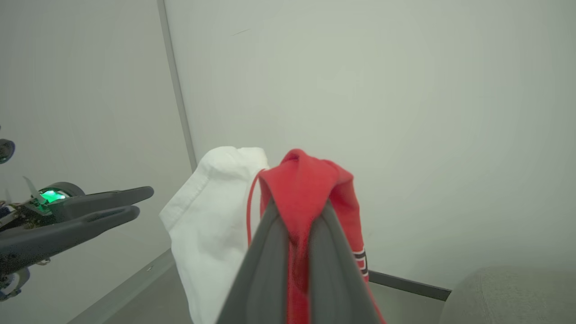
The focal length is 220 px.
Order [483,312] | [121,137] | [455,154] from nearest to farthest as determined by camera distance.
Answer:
1. [483,312]
2. [455,154]
3. [121,137]

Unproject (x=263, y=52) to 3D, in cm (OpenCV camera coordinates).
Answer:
(-7.9, -33.4, 69.1)

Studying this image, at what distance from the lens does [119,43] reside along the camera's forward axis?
28.03 inches

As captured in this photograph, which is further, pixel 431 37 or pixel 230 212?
pixel 431 37

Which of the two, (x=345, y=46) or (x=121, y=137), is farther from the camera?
(x=121, y=137)

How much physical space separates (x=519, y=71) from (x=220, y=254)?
64.5cm

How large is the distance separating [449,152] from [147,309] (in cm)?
103.4

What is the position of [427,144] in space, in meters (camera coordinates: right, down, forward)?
(0.351, -0.041, 0.565)

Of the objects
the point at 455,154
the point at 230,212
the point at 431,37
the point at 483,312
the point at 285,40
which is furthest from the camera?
the point at 285,40

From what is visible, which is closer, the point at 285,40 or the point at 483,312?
the point at 483,312

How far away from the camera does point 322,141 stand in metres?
0.692

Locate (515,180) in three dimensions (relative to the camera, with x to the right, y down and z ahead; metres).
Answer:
(0.523, 0.044, 0.503)

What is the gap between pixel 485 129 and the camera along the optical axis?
0.501 m

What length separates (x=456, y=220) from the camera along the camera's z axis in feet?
1.935

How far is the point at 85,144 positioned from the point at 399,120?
2.945 feet

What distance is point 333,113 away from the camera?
652mm

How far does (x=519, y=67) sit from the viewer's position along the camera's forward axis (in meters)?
0.441

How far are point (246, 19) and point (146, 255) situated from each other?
0.910m

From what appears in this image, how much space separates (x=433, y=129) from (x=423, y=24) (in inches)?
9.48

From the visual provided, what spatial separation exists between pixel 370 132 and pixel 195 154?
712mm

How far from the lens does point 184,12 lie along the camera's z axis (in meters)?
0.778

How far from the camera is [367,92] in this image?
1.942 ft

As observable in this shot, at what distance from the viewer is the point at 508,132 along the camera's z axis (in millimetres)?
483
